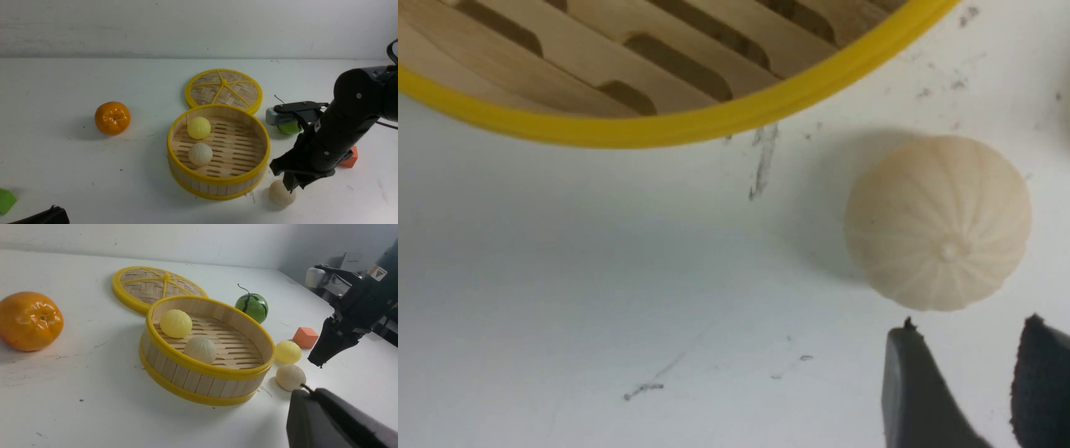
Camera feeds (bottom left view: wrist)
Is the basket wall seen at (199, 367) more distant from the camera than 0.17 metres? yes
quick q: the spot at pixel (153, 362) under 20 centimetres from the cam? no
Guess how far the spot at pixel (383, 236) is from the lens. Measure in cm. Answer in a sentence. Measured from the camera, the spot at pixel (383, 236) is 134.3 centimetres away.
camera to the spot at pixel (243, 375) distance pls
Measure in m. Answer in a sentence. The spot at pixel (243, 375) has a depth from the camera of 0.388 metres.
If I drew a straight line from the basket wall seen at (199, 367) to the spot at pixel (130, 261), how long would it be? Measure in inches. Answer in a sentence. The Euclidean distance from the basket wall seen at (199, 367) to the spot at pixel (130, 261) measures 19.5 inches.
